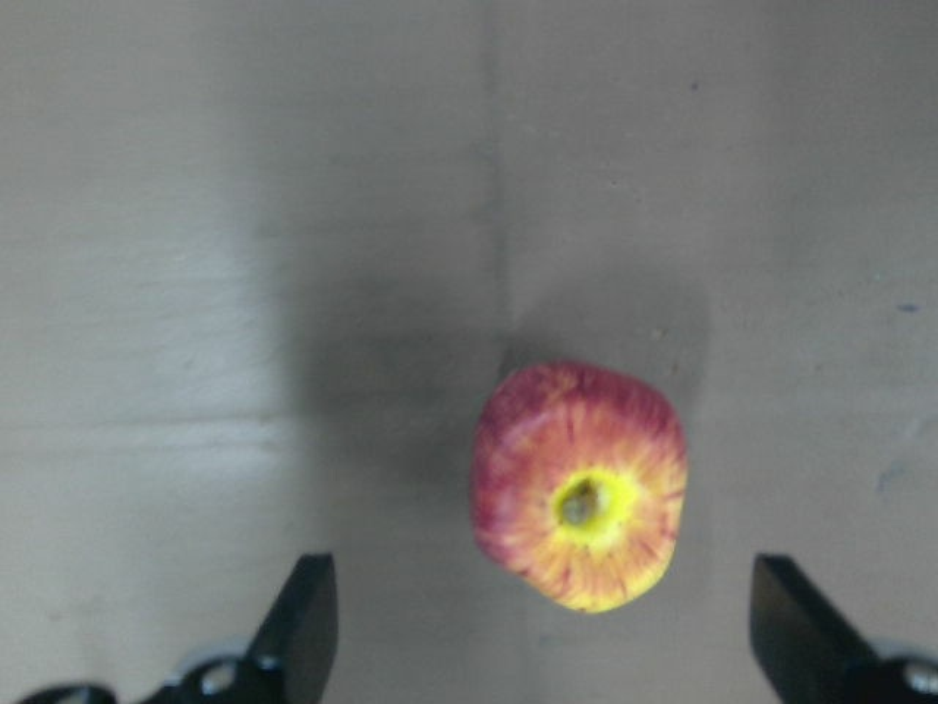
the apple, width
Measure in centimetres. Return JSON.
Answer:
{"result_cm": 5.5}
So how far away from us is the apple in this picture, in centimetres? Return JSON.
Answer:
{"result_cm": 17.3}
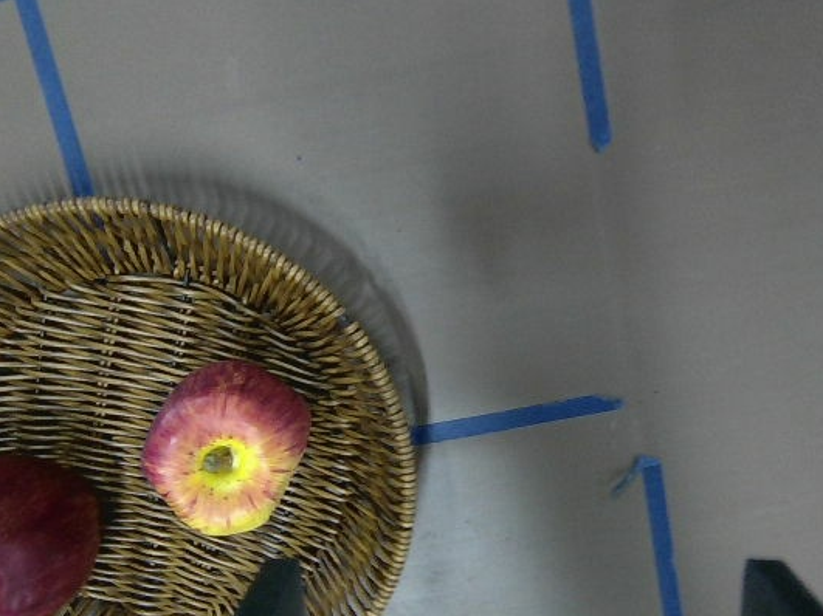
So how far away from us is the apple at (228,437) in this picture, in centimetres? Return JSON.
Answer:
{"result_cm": 28.5}
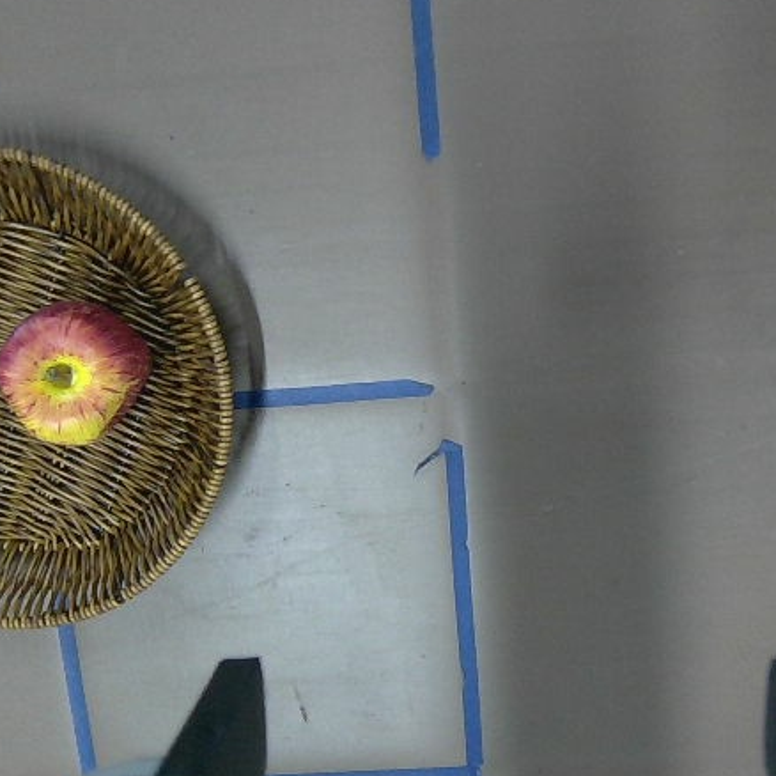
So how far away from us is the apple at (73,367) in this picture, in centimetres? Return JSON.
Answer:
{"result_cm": 39.4}
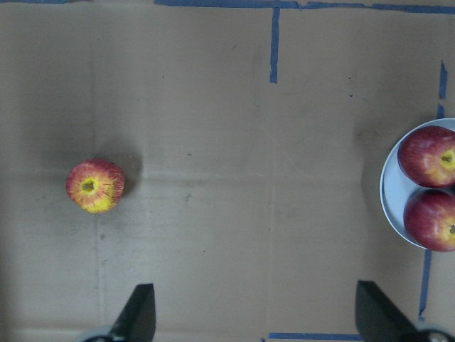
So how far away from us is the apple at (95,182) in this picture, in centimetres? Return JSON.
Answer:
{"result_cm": 40.8}
